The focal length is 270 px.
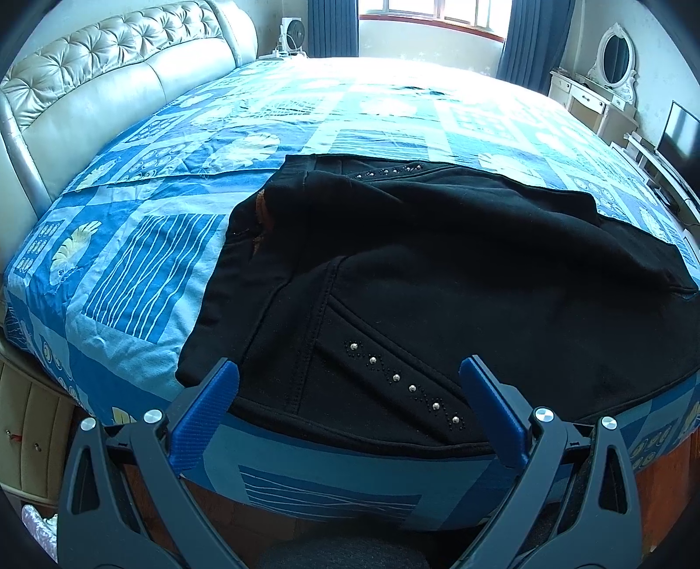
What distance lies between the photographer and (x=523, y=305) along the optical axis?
187mm

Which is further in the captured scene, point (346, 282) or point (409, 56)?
point (409, 56)

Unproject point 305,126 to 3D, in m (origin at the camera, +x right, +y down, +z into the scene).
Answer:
(-0.078, -0.280, 0.418)

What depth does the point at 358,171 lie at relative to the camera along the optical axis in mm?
298

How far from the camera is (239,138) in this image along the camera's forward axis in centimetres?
40.0

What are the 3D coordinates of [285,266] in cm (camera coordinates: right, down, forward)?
(-5.0, -1.3, 20.6)

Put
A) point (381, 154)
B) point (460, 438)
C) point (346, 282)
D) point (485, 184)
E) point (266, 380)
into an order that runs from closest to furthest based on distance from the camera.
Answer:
point (460, 438)
point (266, 380)
point (346, 282)
point (485, 184)
point (381, 154)

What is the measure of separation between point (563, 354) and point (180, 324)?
31.4cm

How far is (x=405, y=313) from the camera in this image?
7.06 inches

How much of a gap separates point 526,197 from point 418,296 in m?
0.231

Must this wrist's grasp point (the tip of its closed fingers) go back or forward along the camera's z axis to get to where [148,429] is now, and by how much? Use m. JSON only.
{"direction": "back", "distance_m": 0.076}

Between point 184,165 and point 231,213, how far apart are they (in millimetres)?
232

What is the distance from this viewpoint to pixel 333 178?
21.7cm

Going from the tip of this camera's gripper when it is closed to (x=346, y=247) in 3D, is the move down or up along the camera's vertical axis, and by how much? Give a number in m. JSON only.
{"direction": "up", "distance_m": 0.063}

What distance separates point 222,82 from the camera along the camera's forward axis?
2.740 feet

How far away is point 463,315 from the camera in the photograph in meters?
0.180

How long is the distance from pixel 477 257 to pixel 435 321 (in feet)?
0.248

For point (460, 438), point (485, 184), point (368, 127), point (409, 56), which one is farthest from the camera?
point (409, 56)

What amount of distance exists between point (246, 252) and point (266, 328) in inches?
3.40

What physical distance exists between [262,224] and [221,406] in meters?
0.180

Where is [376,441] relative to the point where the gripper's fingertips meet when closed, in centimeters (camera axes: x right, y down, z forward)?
(1.6, 5.4, 0.1)

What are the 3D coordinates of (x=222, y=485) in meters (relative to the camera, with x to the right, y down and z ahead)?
(-0.116, 0.187, 0.175)

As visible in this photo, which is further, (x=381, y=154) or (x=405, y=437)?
(x=381, y=154)

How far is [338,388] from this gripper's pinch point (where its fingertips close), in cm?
3.6

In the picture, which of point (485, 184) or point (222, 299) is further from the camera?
point (485, 184)

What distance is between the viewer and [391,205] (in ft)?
0.704

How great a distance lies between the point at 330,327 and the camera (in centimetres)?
17.2
